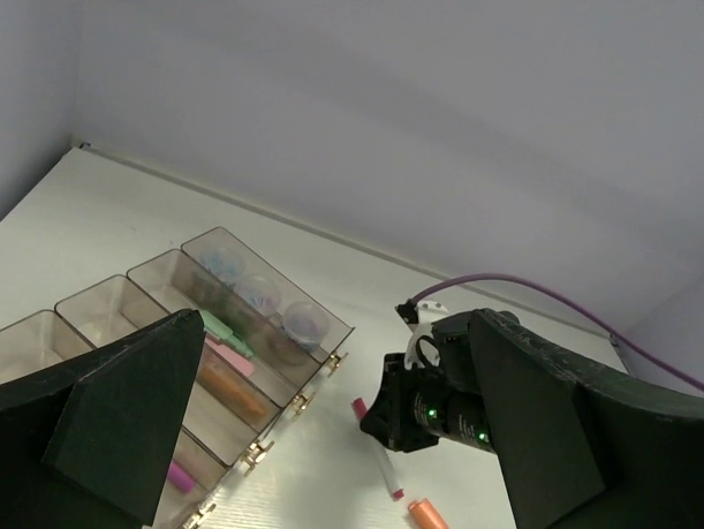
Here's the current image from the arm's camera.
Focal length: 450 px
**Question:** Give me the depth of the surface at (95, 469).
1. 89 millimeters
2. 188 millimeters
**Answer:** 1

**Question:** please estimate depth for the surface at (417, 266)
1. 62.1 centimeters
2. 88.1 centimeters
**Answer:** 2

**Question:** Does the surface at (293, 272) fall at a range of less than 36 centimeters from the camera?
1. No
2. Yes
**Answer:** 1

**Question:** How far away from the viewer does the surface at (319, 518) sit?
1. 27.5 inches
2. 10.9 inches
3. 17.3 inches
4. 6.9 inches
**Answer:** 3

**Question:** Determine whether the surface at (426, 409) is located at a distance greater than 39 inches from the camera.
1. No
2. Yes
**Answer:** 1

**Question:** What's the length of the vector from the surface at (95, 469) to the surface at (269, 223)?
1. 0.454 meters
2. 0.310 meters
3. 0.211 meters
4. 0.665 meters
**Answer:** 4

